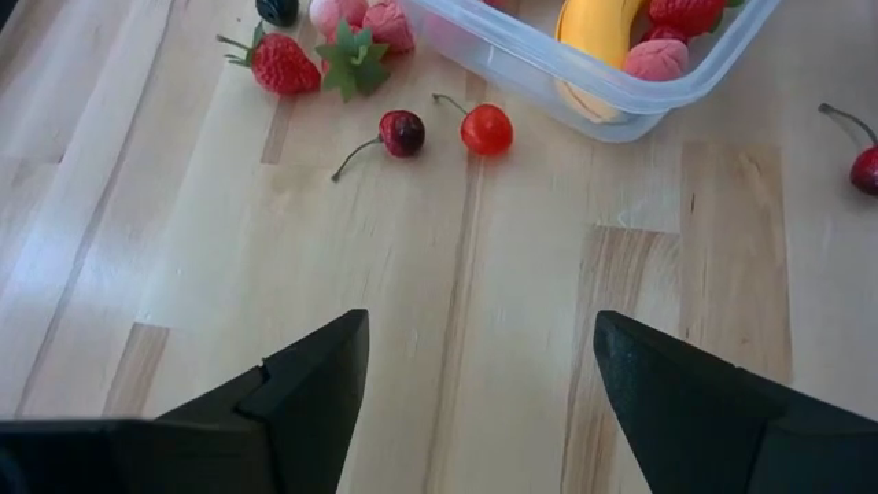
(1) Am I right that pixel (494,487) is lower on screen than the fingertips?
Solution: Yep.
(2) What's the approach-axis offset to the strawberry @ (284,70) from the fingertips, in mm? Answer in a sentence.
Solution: The approach depth from the fingertips to the strawberry @ (284,70) is about 161 millimeters.
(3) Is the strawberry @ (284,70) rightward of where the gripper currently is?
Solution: nope
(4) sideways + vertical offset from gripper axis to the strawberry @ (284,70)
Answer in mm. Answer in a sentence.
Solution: Aligning the claw with the strawberry @ (284,70) in the end effector's frame takes 96 millimeters to the left and 65 millimeters up.
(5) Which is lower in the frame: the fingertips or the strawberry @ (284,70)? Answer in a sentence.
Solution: In the frame, the fingertips appear lower than the strawberry @ (284,70).
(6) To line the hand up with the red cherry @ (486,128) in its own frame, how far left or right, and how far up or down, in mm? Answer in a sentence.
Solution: The in-plane displacement from the gripper axis to the red cherry @ (486,128) amounts to 10 millimeters to the right and 38 millimeters up.
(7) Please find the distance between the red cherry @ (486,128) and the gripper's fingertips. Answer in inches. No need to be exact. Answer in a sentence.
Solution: The distance from the fingertips to the red cherry @ (486,128) is 5 inches.
